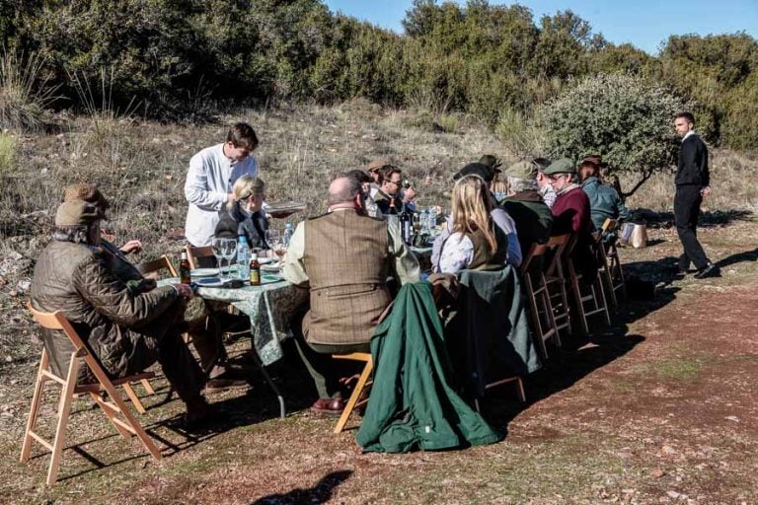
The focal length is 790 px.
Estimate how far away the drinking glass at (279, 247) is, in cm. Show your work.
Edges: (282, 237), (278, 260)
Real size ≈ 17.0 cm
Apparent size = √((282 − 278)² + (260 − 237)²) = 23 px
Depth = focal length × real size ÷ apparent size = 790 × 17.0 ÷ 23 = 583.9 cm
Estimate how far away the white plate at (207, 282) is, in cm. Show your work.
Edges: (194, 282), (222, 281)
Real size ≈ 17.4 cm
Apparent size = √((222 − 194)² + (282 − 281)²) = 28 px
Depth = focal length × real size ÷ apparent size = 790 × 17.4 ÷ 28 = 490.9 cm
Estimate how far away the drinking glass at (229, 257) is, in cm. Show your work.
Edges: (230, 238), (229, 271)
Real size ≈ 21.0 cm
Apparent size = √((230 − 229)² + (271 − 238)²) = 33 px
Depth = focal length × real size ÷ apparent size = 790 × 21.0 ÷ 33 = 502.7 cm
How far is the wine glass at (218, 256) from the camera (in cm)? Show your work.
Edges: (215, 237), (220, 271)
Real size ≈ 22.2 cm
Apparent size = √((220 − 215)² + (271 − 237)²) = 34 px
Depth = focal length × real size ÷ apparent size = 790 × 22.2 ÷ 34 = 515.8 cm
